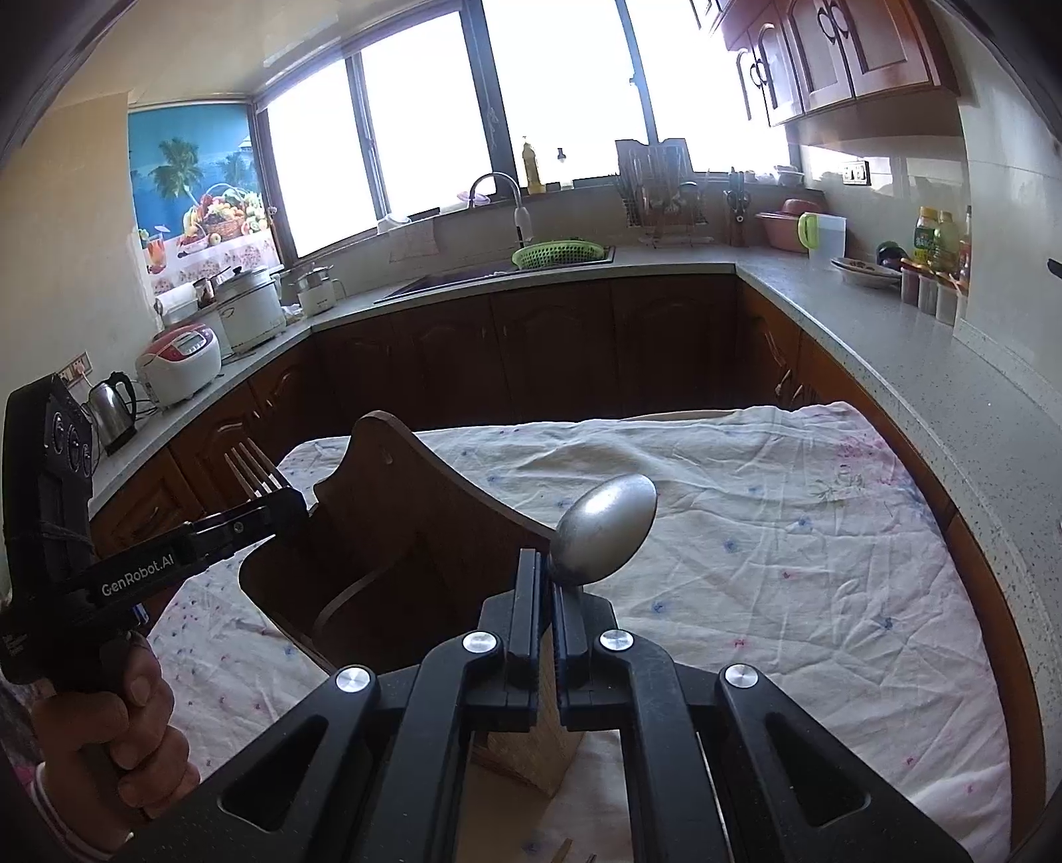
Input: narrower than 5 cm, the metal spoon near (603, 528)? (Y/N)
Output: Y
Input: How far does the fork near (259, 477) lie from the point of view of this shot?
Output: 17.0 cm
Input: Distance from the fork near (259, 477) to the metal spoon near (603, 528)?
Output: 17.1 cm
